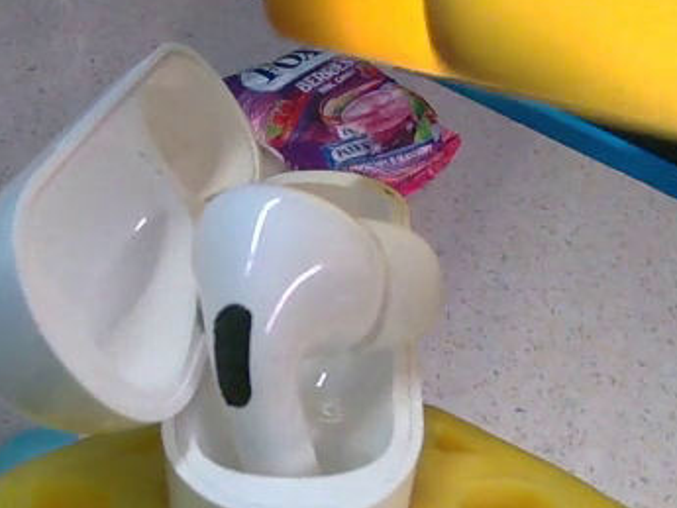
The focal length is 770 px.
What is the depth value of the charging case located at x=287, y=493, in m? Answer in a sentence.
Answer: The distance from the camera to the charging case located at x=287, y=493 is 0.057 metres.
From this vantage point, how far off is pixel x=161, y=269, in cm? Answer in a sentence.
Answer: The distance from the camera to pixel x=161, y=269 is 6.7 centimetres.
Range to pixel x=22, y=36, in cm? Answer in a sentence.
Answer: The distance from the camera to pixel x=22, y=36 is 51.5 centimetres.
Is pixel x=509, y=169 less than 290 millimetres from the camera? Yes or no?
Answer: no
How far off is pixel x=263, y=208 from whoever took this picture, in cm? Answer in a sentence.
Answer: From the viewpoint of this photo, pixel x=263, y=208 is 6.6 centimetres away.
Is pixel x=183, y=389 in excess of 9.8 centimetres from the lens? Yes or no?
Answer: no
